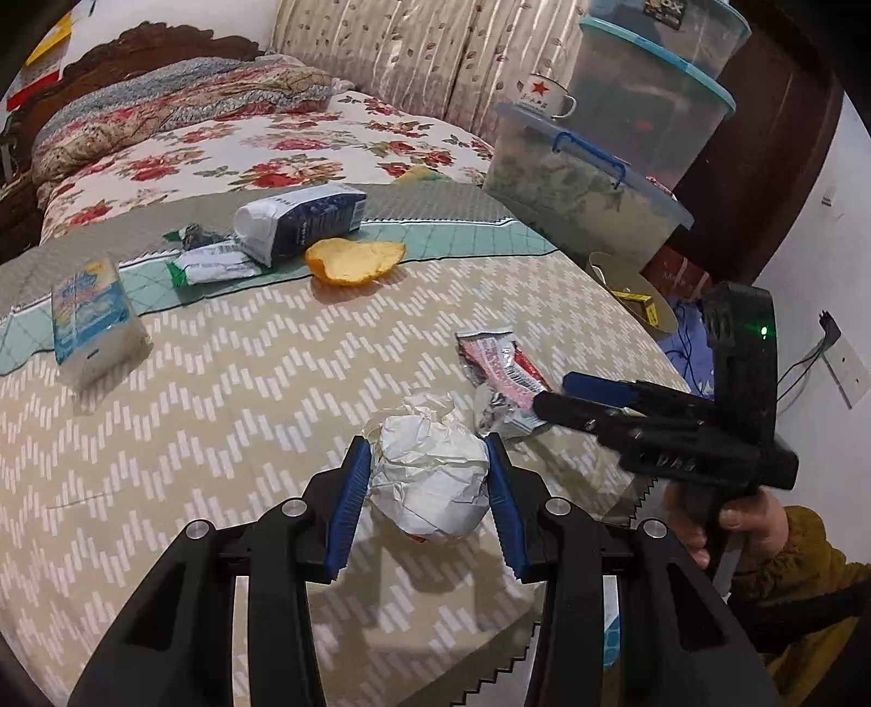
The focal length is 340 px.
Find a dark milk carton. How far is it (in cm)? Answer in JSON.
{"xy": [302, 218], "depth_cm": 24.1}
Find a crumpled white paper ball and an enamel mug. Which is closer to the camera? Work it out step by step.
Crumpled white paper ball: pixel (430, 479), depth ≈ 9.7 cm
Enamel mug: pixel (547, 95), depth ≈ 47.4 cm
Depths: 9.7 < 47.4
Answer: crumpled white paper ball
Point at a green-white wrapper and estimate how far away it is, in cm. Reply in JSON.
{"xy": [213, 267], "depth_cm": 21.1}
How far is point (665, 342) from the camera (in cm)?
72.2
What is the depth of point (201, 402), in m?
0.157
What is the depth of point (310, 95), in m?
1.001
